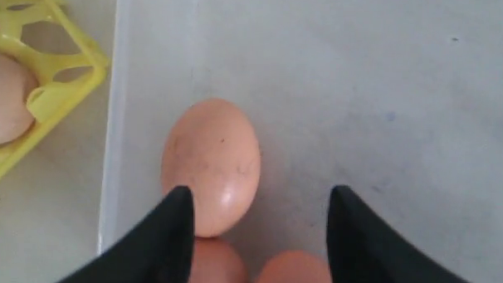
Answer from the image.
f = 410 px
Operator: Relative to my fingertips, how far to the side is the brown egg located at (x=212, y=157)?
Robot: Left by 1.8 cm.
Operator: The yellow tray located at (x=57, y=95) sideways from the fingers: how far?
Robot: Left by 9.6 cm.
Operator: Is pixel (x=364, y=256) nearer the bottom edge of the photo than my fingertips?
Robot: Yes.
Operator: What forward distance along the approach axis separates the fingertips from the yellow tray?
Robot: 8.6 cm.
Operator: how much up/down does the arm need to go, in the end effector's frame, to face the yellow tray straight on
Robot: Up by 0.8 cm.
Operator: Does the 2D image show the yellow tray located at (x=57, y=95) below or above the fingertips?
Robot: Above.
